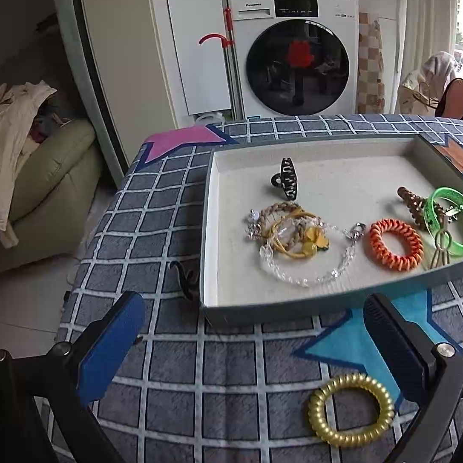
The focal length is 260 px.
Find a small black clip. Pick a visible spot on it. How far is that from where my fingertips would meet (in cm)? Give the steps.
Where the fingertips would meet: at (252, 286), depth ≈ 13.1 cm
Small black clip: at (287, 181), depth ≈ 26.9 cm
Ahead = object depth − fingertip depth = 26.9 − 13.1 = 13.8 cm
Right of the fingertips ≈ 3.5 cm
Down from the fingertips ≈ -7.2 cm
Straight-line distance = √(ahead² + right² + down²) = √(13.8² + 3.5² + (-7.2)²) = 16.0 cm
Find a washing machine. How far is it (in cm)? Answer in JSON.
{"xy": [296, 36], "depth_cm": 95.7}
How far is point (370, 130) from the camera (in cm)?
38.9
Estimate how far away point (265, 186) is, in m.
0.296
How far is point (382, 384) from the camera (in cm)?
13.5
